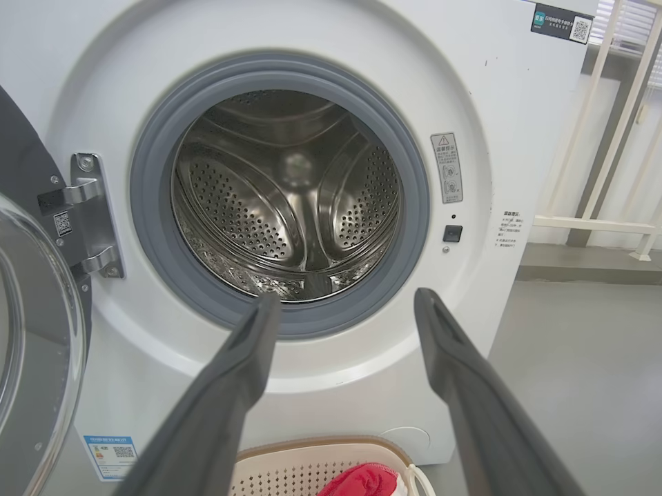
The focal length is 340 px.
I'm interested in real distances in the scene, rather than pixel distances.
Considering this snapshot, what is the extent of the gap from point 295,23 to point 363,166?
403 millimetres

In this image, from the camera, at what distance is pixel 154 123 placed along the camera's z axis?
0.338m

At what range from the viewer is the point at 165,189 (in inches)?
14.78

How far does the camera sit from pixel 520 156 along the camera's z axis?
35.7cm

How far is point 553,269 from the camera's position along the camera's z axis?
135.7 centimetres

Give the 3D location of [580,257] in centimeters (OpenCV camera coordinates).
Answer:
(115.9, 4.8, 146.4)

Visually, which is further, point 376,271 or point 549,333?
point 549,333

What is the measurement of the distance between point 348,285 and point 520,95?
1.022 ft

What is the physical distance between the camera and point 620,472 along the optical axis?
59.2cm

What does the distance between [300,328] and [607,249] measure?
5.798 feet

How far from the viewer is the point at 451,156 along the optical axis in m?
0.370

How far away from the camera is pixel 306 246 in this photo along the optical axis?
0.787 metres

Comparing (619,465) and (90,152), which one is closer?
(90,152)

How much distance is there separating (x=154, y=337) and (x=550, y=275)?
4.854 ft

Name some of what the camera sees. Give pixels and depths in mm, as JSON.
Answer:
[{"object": "drum", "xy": [288, 199], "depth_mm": 740}]

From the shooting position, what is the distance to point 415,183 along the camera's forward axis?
37.9 cm

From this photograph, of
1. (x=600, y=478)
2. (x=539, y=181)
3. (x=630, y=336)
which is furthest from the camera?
(x=630, y=336)

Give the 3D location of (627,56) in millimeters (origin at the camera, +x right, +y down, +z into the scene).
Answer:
(1160, -754, 1173)
